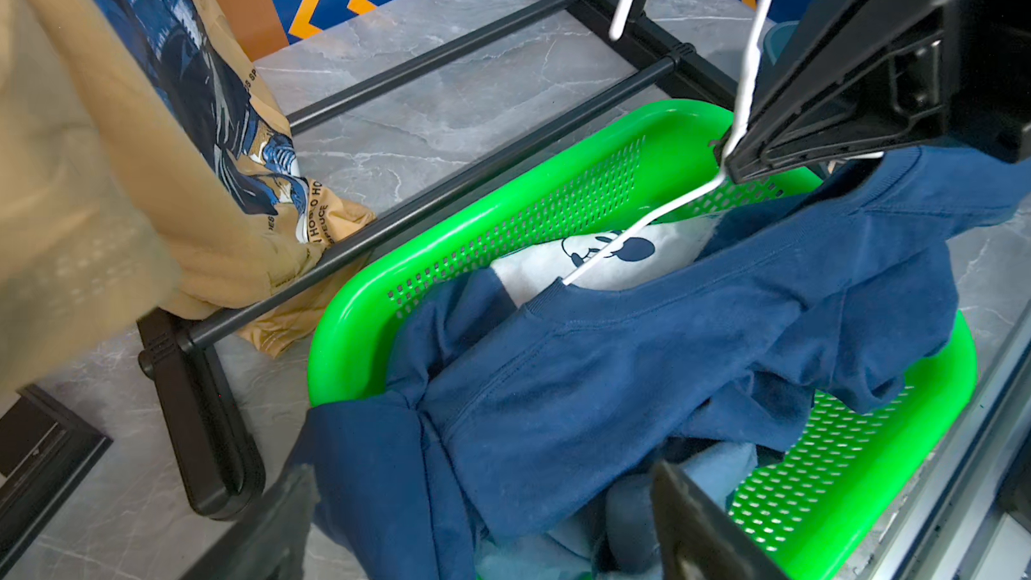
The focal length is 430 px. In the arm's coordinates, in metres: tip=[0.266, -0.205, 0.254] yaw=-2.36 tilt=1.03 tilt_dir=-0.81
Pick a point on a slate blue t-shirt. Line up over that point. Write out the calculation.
Slate blue t-shirt: pixel (549, 561)
Going straight down, the gripper lands at: (477, 516)
Error right in the picture ≈ 0.042 m
Error up in the picture ≈ -0.019 m
Picture right, in the arm's axes = (cos(yaw), sin(yaw)) = (cos(-2.36), sin(-2.36)) = (-0.710, -0.704)
Picture up, in the arm's axes = (-sin(yaw), cos(yaw)) = (0.704, -0.710)
Move = error right · picture right + error up · picture up = 0.042 · (-0.710, -0.704) + (-0.019) · (0.704, -0.710) = (-0.043, -0.016) m
Target = tip + move = (0.266, -0.205) + (-0.043, -0.016) = (0.223, -0.221) m
Distance to move = √((-0.043)² + (-0.016)²) = 0.046 m
Lined up already (within 0.02 m)? 0.046 ≥ 0.02, so no
